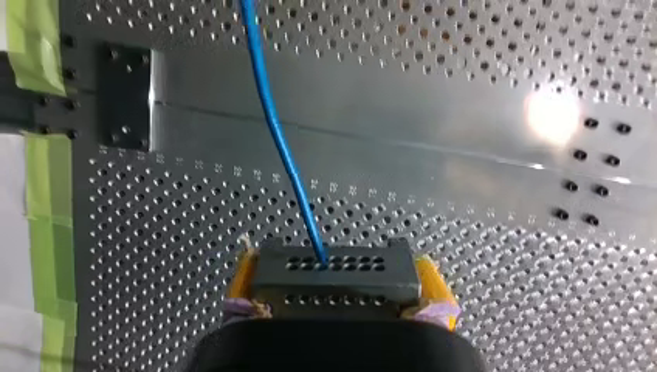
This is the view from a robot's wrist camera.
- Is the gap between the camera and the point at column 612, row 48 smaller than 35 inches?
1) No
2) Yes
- 2) Yes
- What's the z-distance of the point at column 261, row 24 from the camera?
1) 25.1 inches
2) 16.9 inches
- 2) 16.9 inches
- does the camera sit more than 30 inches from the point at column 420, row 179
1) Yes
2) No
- 2) No
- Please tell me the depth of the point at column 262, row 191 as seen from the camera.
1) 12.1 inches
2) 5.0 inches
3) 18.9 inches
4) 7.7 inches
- 3) 18.9 inches
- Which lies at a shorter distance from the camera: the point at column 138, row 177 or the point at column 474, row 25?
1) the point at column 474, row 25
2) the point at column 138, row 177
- 1) the point at column 474, row 25
